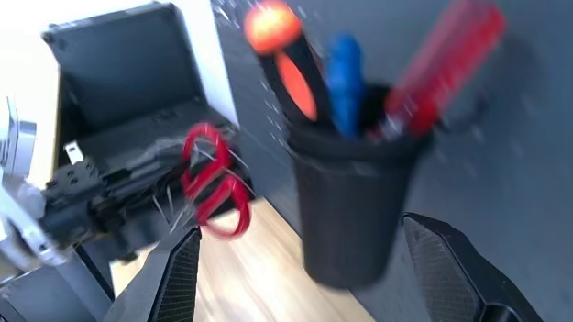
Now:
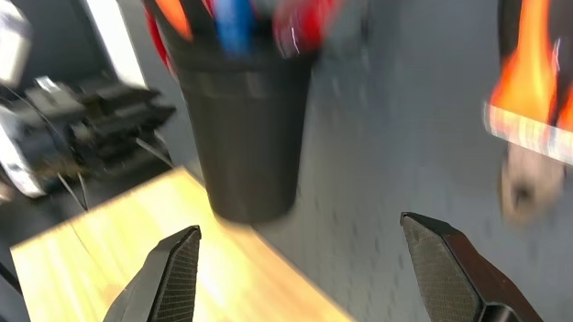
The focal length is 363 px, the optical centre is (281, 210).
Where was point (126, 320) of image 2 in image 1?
on the gripper
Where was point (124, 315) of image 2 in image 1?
on the gripper
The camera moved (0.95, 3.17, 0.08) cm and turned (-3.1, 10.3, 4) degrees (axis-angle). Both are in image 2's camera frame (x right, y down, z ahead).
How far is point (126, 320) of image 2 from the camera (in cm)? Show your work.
In image 1: it moves with the camera, so can't triangulate
Estimated depth ≈ 8.1 cm
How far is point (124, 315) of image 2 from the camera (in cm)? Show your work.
In image 1: it moves with the camera, so can't triangulate
Estimated depth ≈ 8.3 cm
